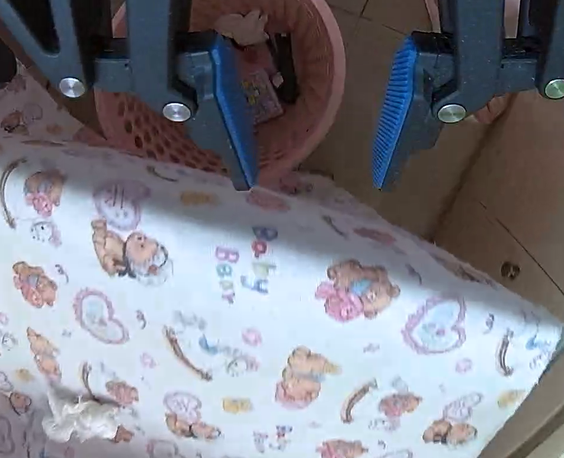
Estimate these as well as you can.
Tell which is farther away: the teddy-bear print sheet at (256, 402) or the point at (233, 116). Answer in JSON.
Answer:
{"value": "teddy-bear print sheet at (256, 402)"}
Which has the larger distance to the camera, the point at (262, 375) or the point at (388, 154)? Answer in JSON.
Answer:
{"value": "point at (262, 375)"}
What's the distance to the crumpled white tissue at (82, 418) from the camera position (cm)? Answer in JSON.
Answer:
{"value_cm": 19.2}
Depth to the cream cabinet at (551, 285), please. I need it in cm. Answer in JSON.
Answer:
{"value_cm": 26.5}
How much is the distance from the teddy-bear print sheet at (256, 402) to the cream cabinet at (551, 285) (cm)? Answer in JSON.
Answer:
{"value_cm": 28.0}
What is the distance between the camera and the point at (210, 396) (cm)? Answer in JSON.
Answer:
{"value_cm": 18.6}
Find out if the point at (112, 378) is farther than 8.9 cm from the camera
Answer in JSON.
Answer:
{"value": true}
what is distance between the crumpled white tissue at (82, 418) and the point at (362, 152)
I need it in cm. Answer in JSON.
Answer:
{"value_cm": 48.7}
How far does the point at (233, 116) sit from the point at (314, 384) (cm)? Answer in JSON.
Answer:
{"value_cm": 14.0}
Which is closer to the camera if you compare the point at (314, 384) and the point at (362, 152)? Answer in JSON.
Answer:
{"value": "point at (314, 384)"}
